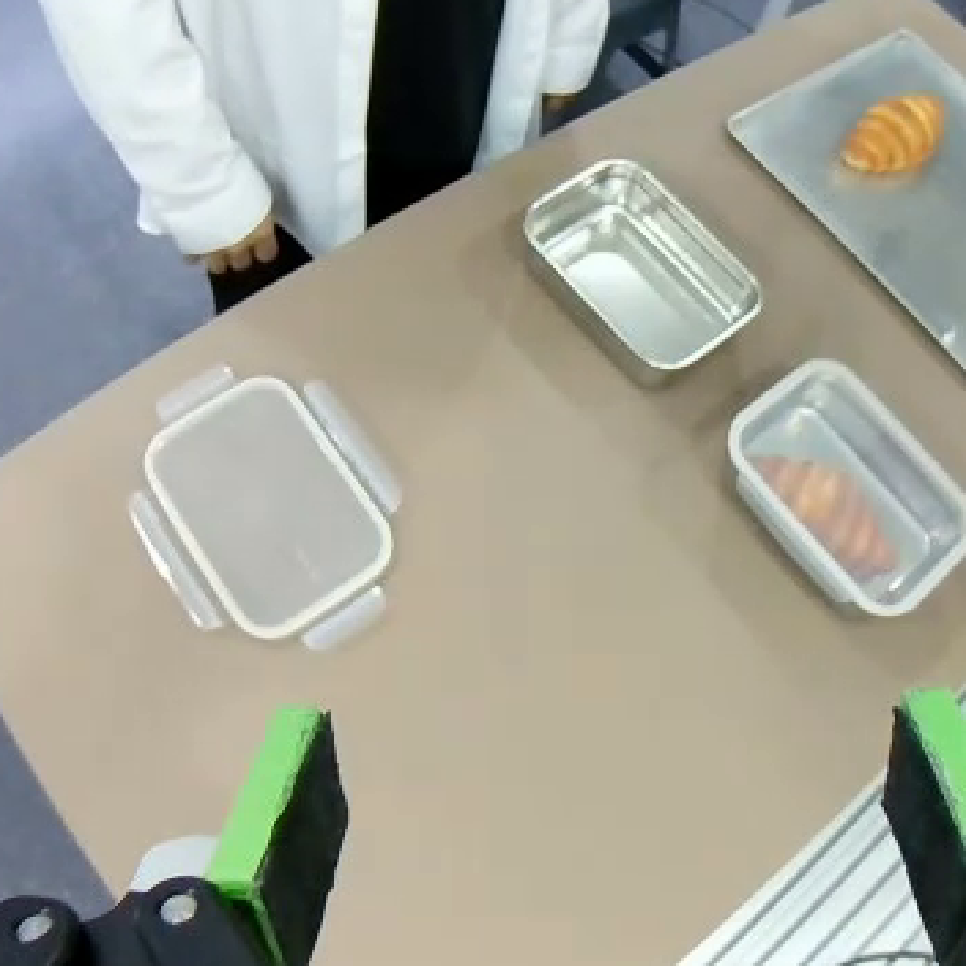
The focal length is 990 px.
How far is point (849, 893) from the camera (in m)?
0.792
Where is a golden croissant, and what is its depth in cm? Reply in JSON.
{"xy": [898, 135], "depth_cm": 91.1}
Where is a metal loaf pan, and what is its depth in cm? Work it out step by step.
Pixel: (625, 255)
Endpoints: (561, 186), (712, 348)
Size in the image = √((712 - 561)² + (348 - 186)²) = 221 px
Real size ≈ 18.4 cm
Distance from the camera = focal length · real size / size in the image = 990 · 18.4 / 221 = 82.4 cm
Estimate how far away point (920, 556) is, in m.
0.763
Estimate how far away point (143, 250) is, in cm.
171.8
